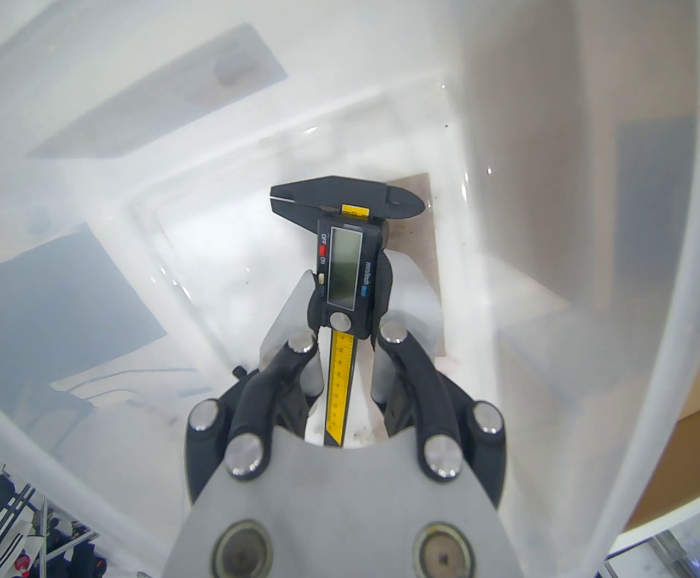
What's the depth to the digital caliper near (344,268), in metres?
0.110 metres.
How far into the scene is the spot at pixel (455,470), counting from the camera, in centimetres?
5.3 centimetres.
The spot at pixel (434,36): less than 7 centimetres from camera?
No.
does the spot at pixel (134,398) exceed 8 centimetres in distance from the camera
Yes.
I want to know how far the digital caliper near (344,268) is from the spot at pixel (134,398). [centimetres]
19.8 centimetres.
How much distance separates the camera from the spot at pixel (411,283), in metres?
0.101 metres.
